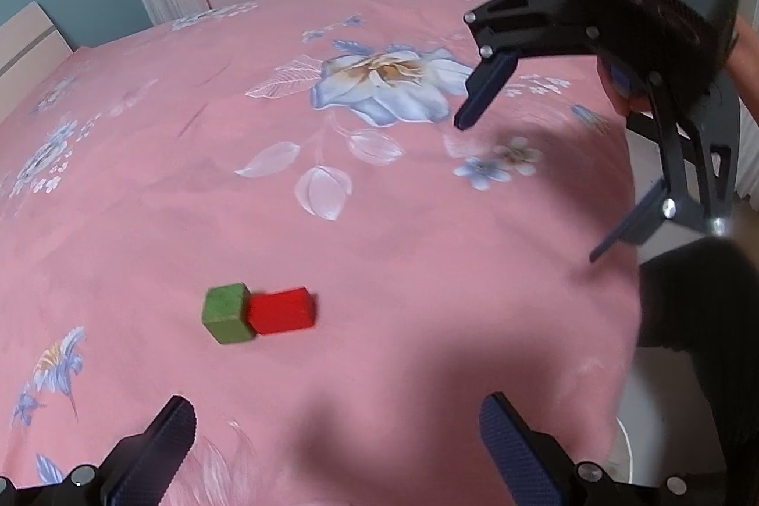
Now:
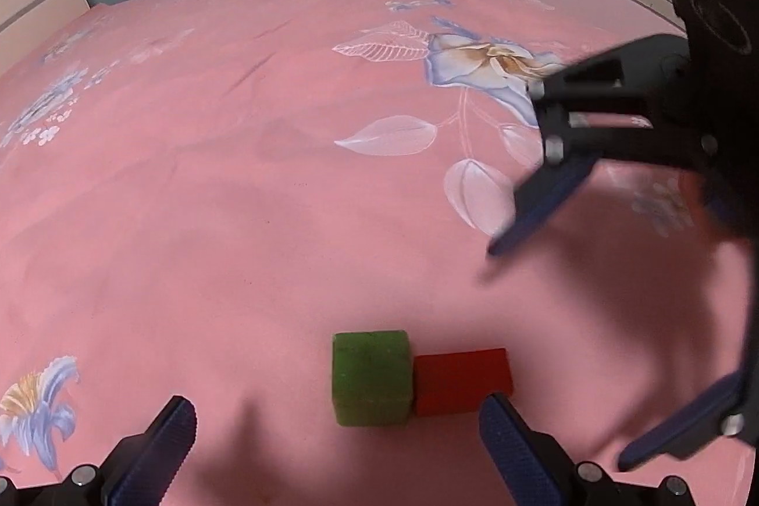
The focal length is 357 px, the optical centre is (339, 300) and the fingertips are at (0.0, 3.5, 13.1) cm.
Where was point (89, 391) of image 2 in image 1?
[91, 344]
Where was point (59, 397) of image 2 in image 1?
[74, 351]
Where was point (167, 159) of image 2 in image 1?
[135, 197]
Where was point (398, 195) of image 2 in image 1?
[265, 202]
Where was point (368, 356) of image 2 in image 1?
[222, 298]
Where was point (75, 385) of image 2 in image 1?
[83, 342]
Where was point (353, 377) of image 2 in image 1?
[213, 310]
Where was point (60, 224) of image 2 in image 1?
[69, 248]
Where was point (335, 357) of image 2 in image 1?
[206, 301]
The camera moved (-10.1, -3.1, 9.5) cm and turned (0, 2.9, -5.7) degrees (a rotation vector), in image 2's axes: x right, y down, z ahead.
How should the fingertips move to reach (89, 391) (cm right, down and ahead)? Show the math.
In image 1: (91, 344)
Lens distortion: too large to triangulate
Depth by eye ≈ 14.6 cm
Right of the camera ≈ -12.9 cm
Down from the camera ≈ 4.7 cm
Offset = (right, down, depth) - fingertips = (-12.9, 4.7, 14.6) - (0.0, 3.5, 13.1) = (-12.9, 1.2, 1.5) cm
Between the fingers? no
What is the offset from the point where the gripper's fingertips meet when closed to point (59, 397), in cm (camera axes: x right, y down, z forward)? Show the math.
In image 1: (74, 351)
Lens distortion: too large to triangulate
Depth by eye ≈ 14.0 cm
Right of the camera ≈ -14.8 cm
Down from the camera ≈ 5.1 cm
Offset = (right, down, depth) - fingertips = (-14.8, 5.1, 14.0) - (0.0, 3.5, 13.1) = (-14.8, 1.6, 0.9) cm
Between the fingers? no
